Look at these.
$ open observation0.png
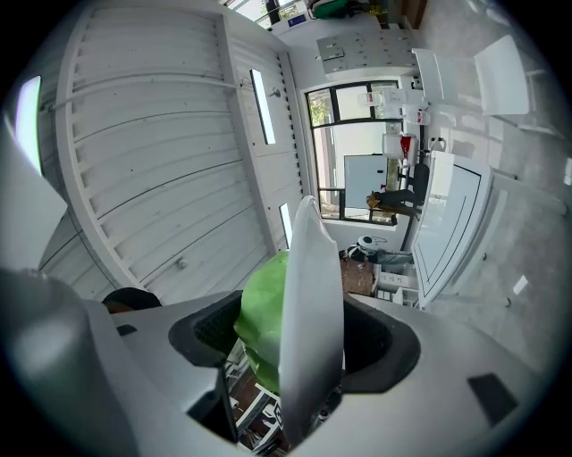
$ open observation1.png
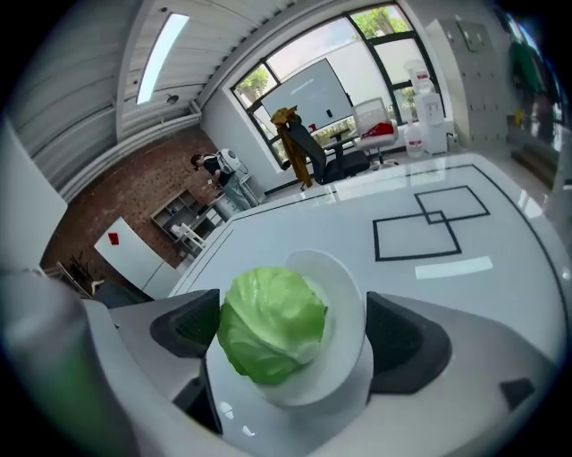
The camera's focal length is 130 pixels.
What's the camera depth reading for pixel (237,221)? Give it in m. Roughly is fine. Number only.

0.5

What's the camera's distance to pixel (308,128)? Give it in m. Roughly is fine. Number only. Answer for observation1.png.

1.8

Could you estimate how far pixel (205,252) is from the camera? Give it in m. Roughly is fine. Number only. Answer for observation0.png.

1.5

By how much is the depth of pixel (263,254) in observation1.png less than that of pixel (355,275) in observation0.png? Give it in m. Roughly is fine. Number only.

3.2

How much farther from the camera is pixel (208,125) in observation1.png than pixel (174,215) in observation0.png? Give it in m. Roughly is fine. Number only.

1.3

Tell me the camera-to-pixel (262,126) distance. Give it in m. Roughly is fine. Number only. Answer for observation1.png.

2.5

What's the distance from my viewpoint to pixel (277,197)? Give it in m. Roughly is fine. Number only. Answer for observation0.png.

2.7

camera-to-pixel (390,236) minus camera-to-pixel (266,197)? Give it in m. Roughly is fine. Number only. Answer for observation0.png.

0.6

